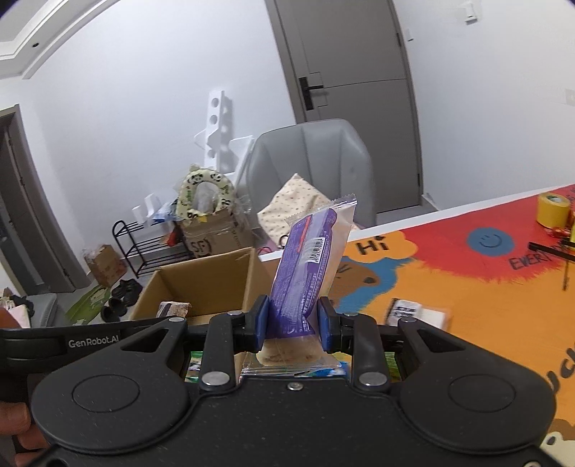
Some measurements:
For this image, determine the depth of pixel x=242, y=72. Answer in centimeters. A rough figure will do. 154cm
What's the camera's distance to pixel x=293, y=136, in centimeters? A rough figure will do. 101cm
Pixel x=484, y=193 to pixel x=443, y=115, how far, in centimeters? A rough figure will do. 55cm
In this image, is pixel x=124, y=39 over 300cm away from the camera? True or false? false
